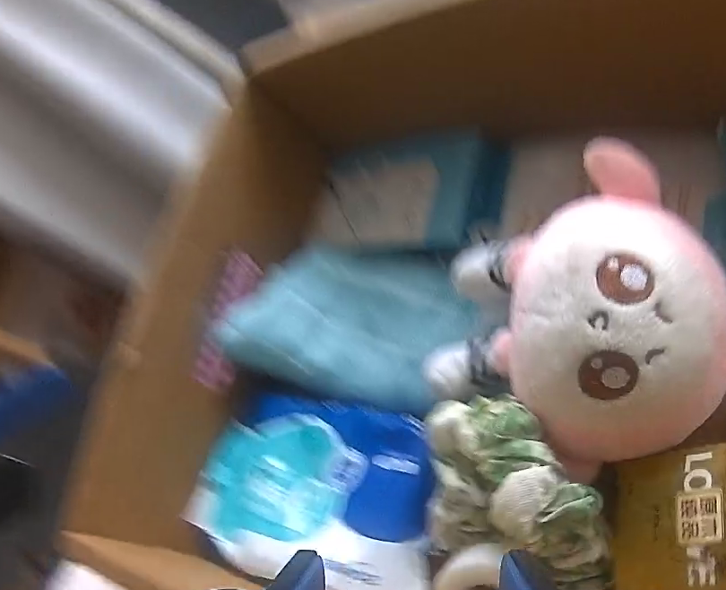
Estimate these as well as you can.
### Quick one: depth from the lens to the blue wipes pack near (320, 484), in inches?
approximately 11.8in

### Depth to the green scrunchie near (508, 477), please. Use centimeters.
approximately 22.6cm

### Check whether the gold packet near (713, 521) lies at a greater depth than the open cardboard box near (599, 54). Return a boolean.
false

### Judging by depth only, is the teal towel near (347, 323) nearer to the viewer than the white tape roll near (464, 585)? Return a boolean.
false

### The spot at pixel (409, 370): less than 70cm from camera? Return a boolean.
true

